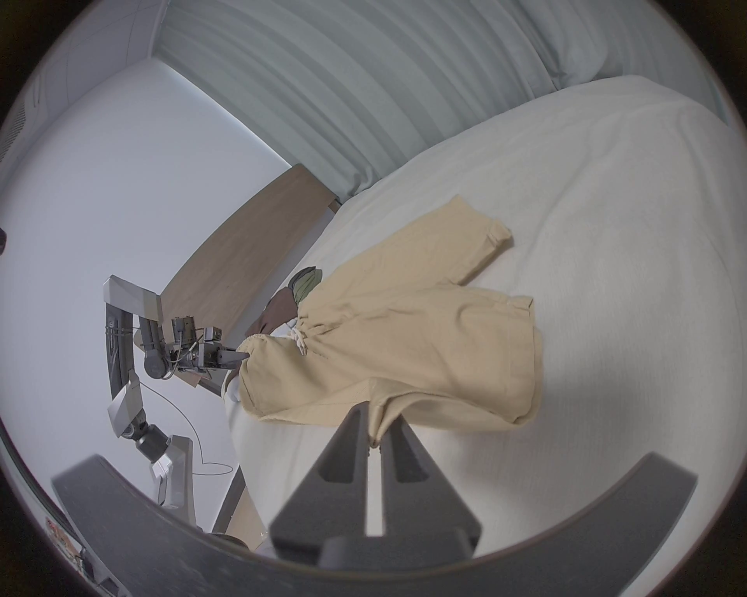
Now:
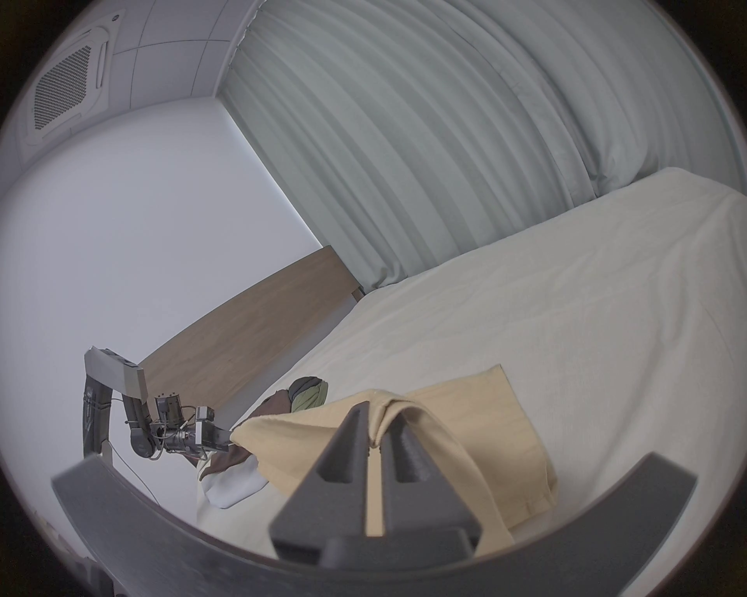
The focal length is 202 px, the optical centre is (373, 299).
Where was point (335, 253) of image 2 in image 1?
[306, 169]
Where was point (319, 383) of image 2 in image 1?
[313, 269]
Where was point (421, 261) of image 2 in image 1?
[391, 161]
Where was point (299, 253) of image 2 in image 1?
[271, 176]
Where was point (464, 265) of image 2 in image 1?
[432, 155]
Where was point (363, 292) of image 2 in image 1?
[339, 202]
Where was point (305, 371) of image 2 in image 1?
[300, 269]
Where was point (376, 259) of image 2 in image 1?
[347, 167]
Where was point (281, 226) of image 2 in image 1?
[247, 154]
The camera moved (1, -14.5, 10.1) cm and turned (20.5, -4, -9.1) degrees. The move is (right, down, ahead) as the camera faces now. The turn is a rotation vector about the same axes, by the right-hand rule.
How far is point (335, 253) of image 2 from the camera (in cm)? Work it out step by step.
Match in image 1: (306, 169)
Lens distortion: too large to triangulate
Estimated depth ≈ 144.2 cm
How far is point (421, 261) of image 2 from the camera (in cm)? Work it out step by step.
Match in image 1: (391, 161)
Lens distortion: too large to triangulate
Estimated depth ≈ 119.6 cm
